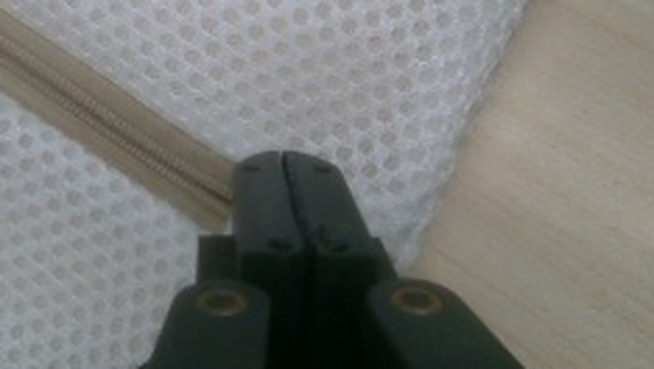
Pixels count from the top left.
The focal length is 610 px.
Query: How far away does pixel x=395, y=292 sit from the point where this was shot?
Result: Around 6.6 cm.
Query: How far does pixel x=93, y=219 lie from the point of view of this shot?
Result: Around 9.4 cm.
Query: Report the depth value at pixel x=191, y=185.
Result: Around 9.7 cm.
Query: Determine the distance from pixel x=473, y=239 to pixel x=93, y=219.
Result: Around 6.6 cm.
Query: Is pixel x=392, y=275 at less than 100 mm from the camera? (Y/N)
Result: Y.
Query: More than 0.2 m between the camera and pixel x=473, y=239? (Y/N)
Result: N.
